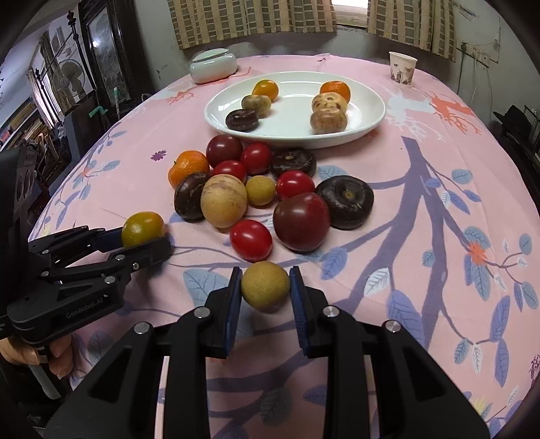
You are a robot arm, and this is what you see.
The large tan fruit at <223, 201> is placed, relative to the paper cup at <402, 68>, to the left in this shot.
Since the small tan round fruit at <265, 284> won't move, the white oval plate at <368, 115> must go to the left in the image to meet it.
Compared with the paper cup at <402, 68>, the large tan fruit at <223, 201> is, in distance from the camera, closer.
